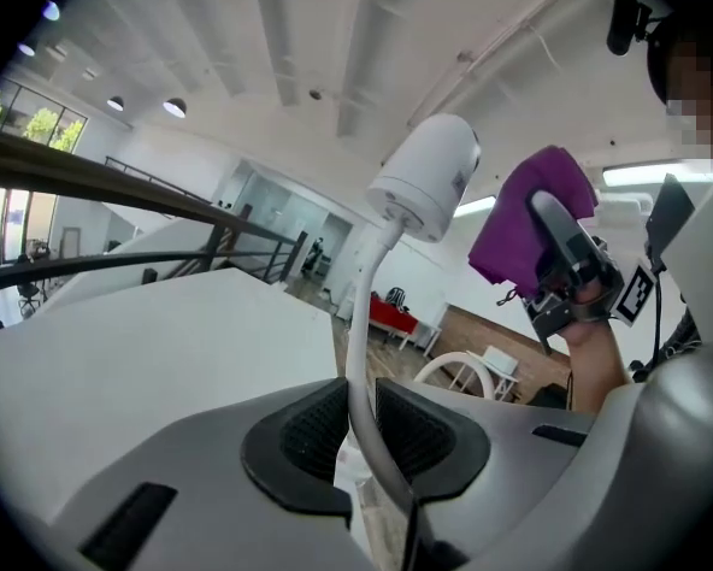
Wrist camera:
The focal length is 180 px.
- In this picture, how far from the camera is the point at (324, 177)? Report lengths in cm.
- 385.9 cm
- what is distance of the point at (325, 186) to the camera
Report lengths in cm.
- 389.4 cm
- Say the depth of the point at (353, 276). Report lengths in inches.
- 159.7 in
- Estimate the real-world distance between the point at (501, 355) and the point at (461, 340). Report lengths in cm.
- 119.2 cm
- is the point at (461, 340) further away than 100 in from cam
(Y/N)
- Y
